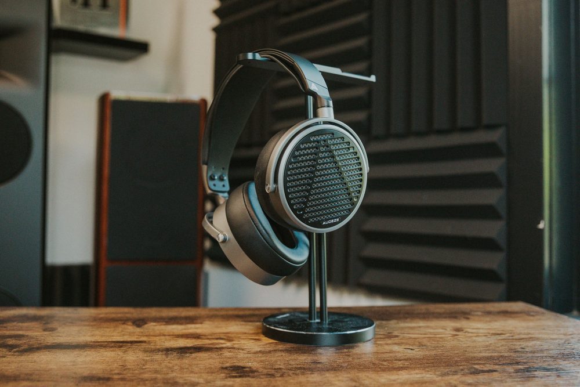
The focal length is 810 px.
Operator: Any idea how far the silver ear cup ring near 319,176 is from the headphone near 283,174 in centimeters? Format: JSON
Robot: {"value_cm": 3.5}
Operator: Measure pixel 304,205 to the padded headband near 243,105, straight line. In centimeters, please. Format: JSON
Robot: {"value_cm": 17.1}
Operator: Which object lies further away from the lens, the headphone near 283,174 or the padded headband near 243,105? Format: JSON
Robot: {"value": "padded headband"}
Operator: How far into the scene is the silver ear cup ring near 319,176, counting from the camera in centimeters? Format: JSON
Robot: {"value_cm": 68.3}
Operator: Pixel 210,154 or pixel 304,205: which one is farther away from the camera? Format: JSON
Robot: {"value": "pixel 210,154"}
Operator: From the camera, how far is pixel 295,158 in centimeters? Format: JSON
Robot: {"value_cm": 67.3}
